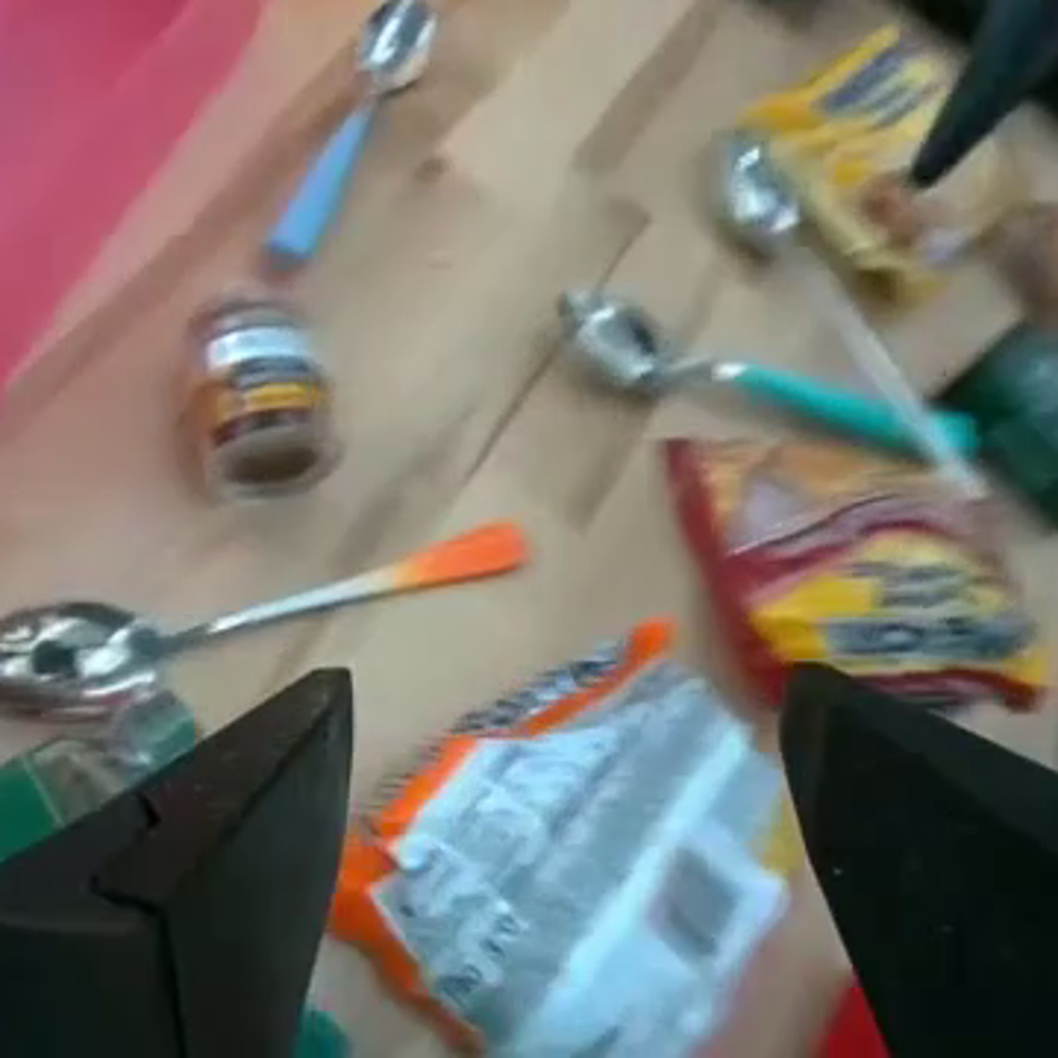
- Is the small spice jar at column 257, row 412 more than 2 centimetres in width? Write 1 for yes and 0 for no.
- 1
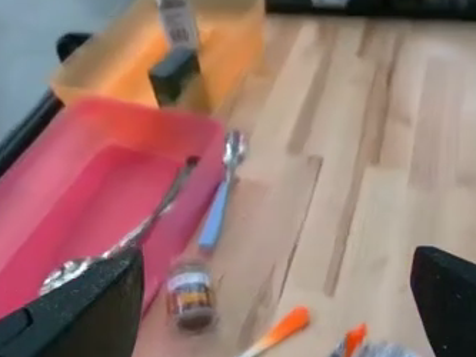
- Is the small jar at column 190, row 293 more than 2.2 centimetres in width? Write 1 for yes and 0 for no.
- 1
